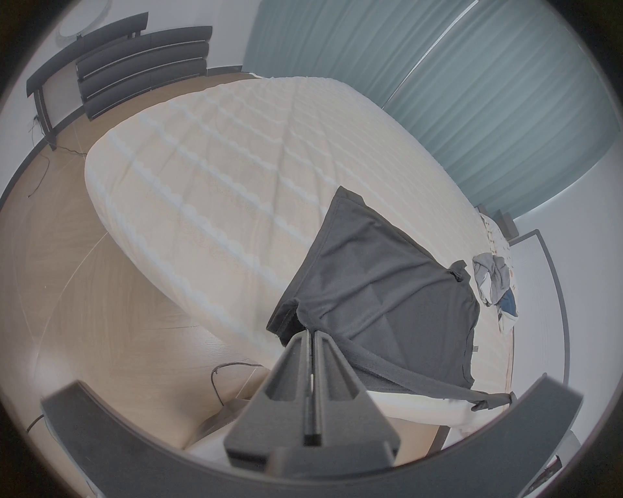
**Question:** In this picture, how far from the camera is point (437, 341)? Use cm. Reply in plain English.
**Answer:** Maybe 29.1 cm.

**Question:** I need to know: is point (398, 200) nearer the camera than point (355, 304) is? Yes or no?
**Answer:** No.

**Question:** So how far away from us is point (438, 123) in this picture? Use cm. Reply in plain English.
**Answer:** I'd say 97.3 cm.

**Question:** How far away does point (205, 226) sit from the point where this was shot? Use cm. Reply in plain English.
**Answer:** Estimated at 20.1 cm.

